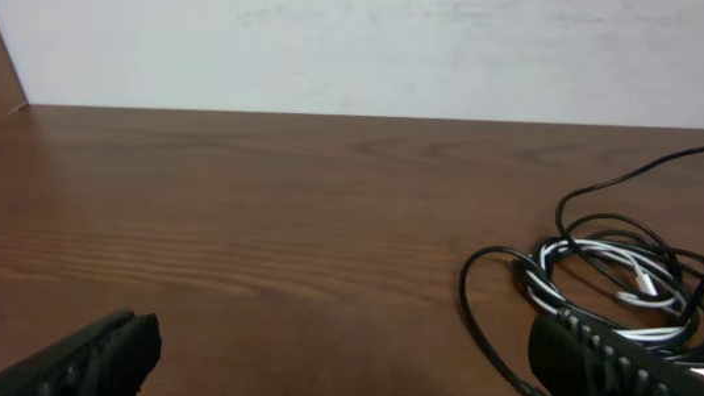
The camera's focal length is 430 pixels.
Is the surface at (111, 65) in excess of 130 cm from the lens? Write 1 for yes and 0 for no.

0

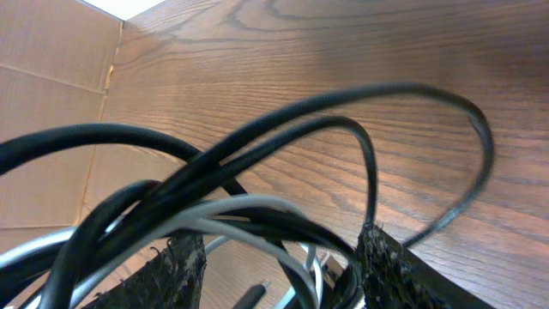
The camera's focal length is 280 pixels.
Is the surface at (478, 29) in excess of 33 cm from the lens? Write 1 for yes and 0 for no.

0

